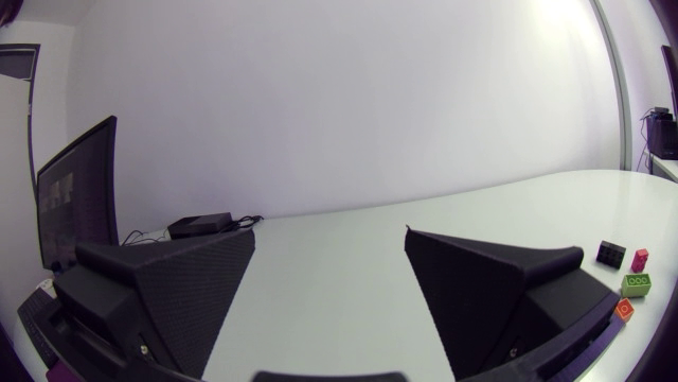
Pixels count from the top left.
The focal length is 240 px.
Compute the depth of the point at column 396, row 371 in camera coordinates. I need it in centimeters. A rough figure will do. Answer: 19 cm.
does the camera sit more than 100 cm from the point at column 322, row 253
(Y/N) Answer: N.
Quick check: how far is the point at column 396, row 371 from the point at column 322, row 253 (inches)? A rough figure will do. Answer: 14 in.
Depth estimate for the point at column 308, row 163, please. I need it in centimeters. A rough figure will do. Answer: 80 cm.
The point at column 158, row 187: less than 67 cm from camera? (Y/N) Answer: N.
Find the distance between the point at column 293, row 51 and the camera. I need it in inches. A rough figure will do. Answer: 29 in.
